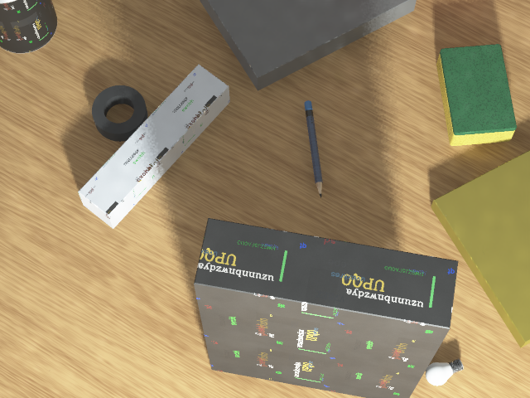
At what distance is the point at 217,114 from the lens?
116.6 cm

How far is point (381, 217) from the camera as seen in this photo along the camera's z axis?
44.37 inches

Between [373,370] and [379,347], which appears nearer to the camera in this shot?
[379,347]

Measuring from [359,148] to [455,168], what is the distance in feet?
0.332

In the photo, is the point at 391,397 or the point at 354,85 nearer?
the point at 391,397

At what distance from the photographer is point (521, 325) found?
1.062 m

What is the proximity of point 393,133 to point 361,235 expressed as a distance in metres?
0.120

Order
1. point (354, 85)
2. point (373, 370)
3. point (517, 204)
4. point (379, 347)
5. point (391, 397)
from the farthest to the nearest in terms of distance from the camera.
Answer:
point (354, 85) > point (517, 204) > point (391, 397) > point (373, 370) > point (379, 347)

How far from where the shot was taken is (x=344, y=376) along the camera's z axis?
99.3cm

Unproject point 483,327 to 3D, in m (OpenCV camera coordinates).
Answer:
(0.215, 0.127, 1.084)

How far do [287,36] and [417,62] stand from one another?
14.6cm

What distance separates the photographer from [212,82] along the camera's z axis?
3.749 ft

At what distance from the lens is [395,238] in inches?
44.04

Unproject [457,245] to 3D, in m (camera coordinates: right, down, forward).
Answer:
(0.194, 0.046, 1.107)

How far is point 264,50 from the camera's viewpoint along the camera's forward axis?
45.87 inches

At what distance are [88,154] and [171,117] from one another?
101 millimetres

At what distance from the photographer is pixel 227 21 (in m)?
1.178
